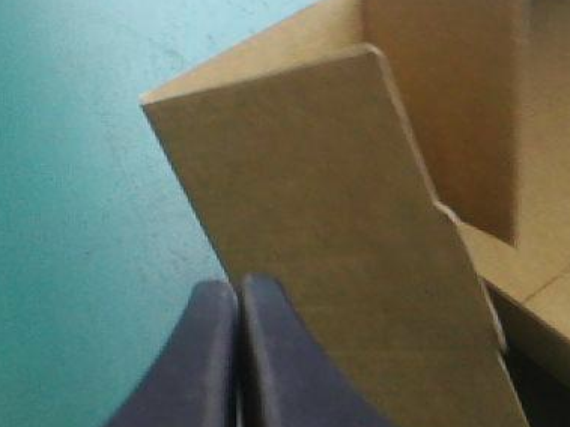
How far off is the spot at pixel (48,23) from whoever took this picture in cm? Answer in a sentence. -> It's about 47.4 centimetres away.
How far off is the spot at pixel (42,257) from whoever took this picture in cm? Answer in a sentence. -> It's about 38.9 centimetres away.
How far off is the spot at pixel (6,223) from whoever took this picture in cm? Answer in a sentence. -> It's about 39.9 centimetres away.
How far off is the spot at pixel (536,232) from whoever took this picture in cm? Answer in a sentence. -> It's about 35.5 centimetres away.
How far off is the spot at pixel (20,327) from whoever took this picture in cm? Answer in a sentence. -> It's about 37.0 centimetres away.
